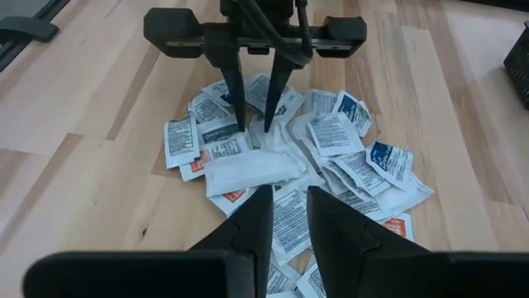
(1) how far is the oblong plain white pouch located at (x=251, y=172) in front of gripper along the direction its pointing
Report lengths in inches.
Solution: 4.6 inches
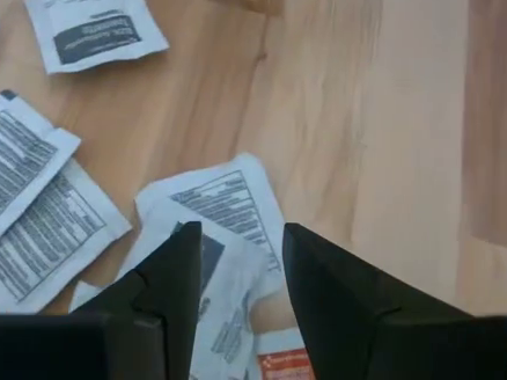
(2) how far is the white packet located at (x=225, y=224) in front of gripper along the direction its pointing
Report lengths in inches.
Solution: 1.4 inches
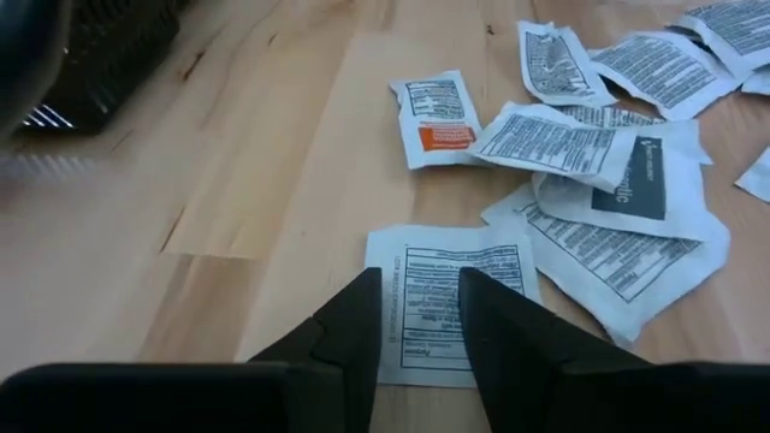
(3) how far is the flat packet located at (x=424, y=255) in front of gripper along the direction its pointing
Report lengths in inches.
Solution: 0.5 inches
